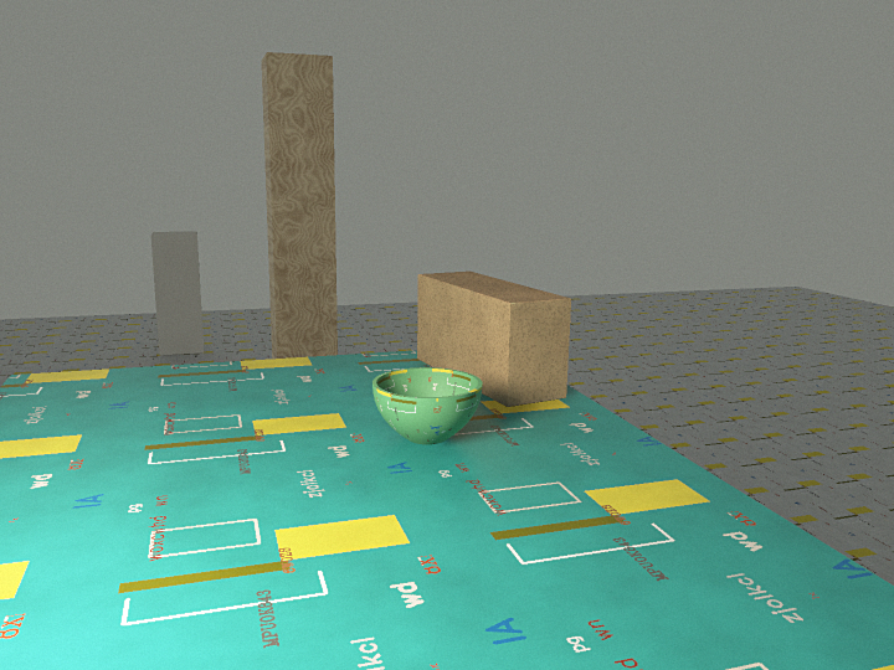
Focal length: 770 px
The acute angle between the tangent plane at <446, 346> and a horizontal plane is 90 degrees.
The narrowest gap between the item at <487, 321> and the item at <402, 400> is 7.0 centimeters.
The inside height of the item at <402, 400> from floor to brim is 4.7 centimeters.
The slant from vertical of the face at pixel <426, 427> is 32 degrees.
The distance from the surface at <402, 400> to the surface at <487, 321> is 19.0 centimeters.
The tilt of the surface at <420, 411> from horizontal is 79 degrees.
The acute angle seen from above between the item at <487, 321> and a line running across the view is 63 degrees.
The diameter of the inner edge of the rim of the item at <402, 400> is 8.9 centimeters.
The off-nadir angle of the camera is 77 degrees.
